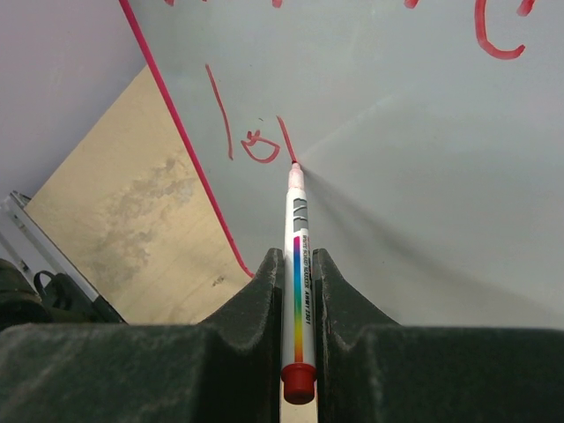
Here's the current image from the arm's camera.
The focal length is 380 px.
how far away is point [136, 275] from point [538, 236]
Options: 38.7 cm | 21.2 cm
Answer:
38.7 cm
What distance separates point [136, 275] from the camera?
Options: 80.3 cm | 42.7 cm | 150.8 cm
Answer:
42.7 cm
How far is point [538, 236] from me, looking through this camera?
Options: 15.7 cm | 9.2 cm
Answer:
15.7 cm
